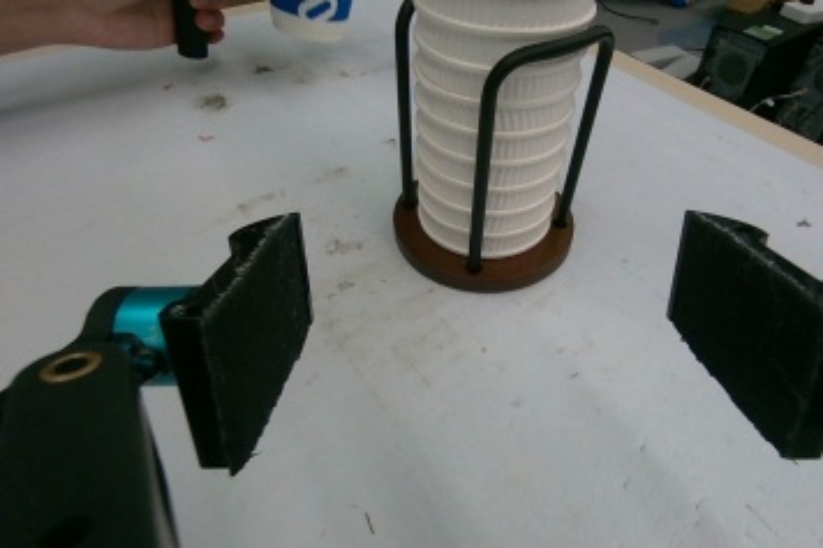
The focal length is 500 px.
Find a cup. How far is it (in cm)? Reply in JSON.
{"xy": [315, 24], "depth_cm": 39.7}
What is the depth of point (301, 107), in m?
0.405
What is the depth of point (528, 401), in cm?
22.7
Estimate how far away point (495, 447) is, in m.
0.211
